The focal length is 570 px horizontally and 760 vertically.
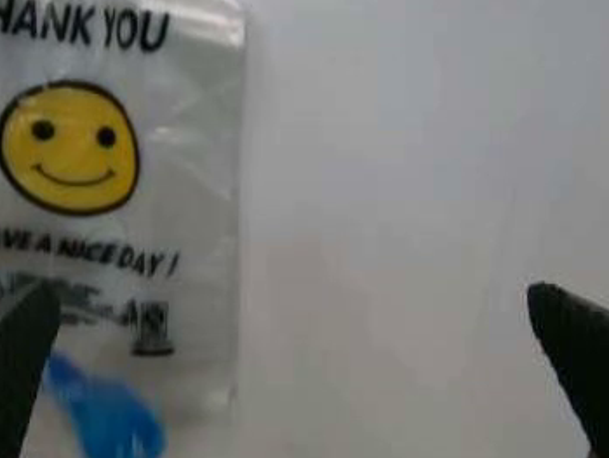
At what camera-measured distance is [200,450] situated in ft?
1.845

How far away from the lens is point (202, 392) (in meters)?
0.537

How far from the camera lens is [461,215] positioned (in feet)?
1.701

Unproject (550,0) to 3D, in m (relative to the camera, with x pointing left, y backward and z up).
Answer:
(-0.194, -0.486, 0.135)

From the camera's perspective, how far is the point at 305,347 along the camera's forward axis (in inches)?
21.30

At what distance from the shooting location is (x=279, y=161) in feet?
1.658

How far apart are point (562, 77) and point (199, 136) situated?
0.302m

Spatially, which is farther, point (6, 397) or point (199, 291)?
point (199, 291)

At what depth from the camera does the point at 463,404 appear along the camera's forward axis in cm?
55.5

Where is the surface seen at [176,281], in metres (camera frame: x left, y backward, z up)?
(0.117, -0.504, -0.036)

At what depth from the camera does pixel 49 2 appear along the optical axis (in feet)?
1.534

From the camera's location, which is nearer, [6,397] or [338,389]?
[6,397]

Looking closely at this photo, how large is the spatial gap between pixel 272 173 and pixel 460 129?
16.2 centimetres

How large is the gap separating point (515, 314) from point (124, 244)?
0.359 m

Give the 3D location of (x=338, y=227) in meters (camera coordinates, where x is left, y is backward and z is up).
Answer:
(-0.029, -0.518, 0.000)

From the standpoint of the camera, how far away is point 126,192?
489mm

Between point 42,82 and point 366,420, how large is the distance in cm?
38.1

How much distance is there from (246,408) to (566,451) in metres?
0.311

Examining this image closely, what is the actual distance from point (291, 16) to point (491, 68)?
0.551ft

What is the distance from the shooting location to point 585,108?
0.503 meters
